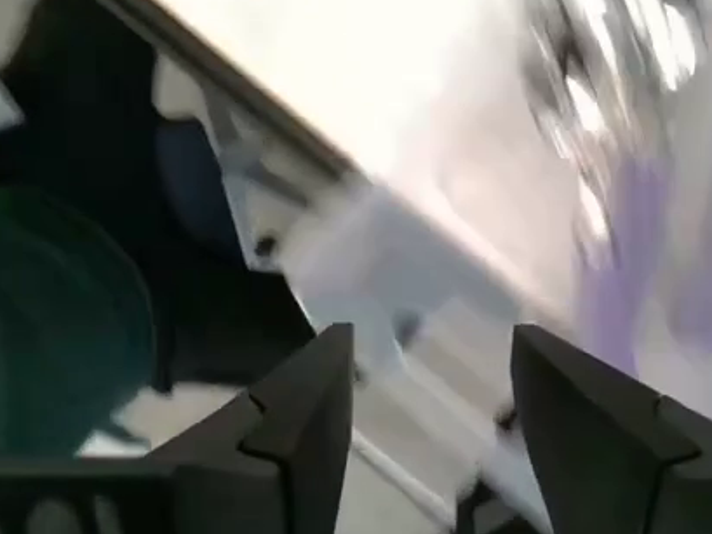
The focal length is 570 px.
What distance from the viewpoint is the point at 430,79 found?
0.203 m

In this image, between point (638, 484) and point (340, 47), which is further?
point (340, 47)

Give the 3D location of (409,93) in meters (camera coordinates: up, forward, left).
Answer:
(0.065, 0.209, -0.020)

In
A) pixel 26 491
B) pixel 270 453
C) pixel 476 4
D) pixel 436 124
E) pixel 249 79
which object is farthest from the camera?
pixel 249 79

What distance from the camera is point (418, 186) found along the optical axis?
0.233 metres

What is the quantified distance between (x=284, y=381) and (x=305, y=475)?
0.015 m

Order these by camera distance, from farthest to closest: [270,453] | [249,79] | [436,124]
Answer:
[249,79] → [436,124] → [270,453]

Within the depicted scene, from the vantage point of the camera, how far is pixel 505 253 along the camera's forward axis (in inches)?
9.04

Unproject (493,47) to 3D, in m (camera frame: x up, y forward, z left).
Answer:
(0.074, 0.187, -0.046)

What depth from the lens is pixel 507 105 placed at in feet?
0.639

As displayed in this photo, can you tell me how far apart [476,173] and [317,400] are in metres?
0.159

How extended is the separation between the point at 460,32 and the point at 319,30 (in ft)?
0.186

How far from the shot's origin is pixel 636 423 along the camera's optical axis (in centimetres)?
6.7

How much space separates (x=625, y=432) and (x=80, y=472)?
0.187 feet

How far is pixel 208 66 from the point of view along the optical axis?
9.95 inches

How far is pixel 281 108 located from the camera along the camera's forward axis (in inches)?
9.67

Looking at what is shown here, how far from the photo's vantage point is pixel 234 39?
237 mm

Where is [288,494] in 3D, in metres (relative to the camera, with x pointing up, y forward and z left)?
(-0.024, 0.062, 0.007)

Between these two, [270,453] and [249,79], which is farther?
[249,79]

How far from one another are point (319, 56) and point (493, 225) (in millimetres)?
96

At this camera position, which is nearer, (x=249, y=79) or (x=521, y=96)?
(x=521, y=96)

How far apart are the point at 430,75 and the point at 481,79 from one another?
0.74 inches

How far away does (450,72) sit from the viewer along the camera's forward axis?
0.198 metres
